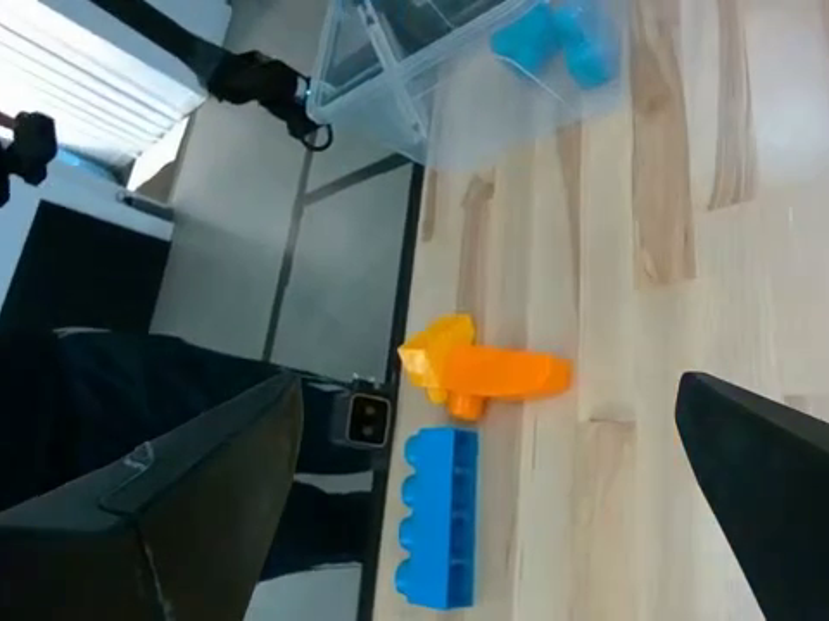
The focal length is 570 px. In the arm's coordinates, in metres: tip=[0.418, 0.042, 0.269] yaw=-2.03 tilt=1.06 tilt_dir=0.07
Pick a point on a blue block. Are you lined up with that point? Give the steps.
Blue block: at (436, 575)
Going straight down, the gripper lands at: (827, 527)
Offset right in the picture ~ -0.243 m
Offset up in the picture ~ -0.015 m
Picture right, in the arm's axes = (cos(yaw), sin(yaw)) = (cos(-2.03), sin(-2.03)) = (-0.443, -0.896)
Picture up, in the arm's axes = (-sin(yaw), cos(yaw)) = (0.896, -0.443)
Move = offset right * picture right + offset up * picture up = -0.243 * (-0.443, -0.896) + (-0.015) * (0.896, -0.443) = (0.094, 0.224) m
Goal = tip + move = (0.418, 0.042) + (0.094, 0.224) = (0.512, 0.266) m
Distance to move = sqrt(0.094**2 + 0.224**2) = 0.243 m
Lined up (within 0.02 m)? 0.243 >= 0.02, so no
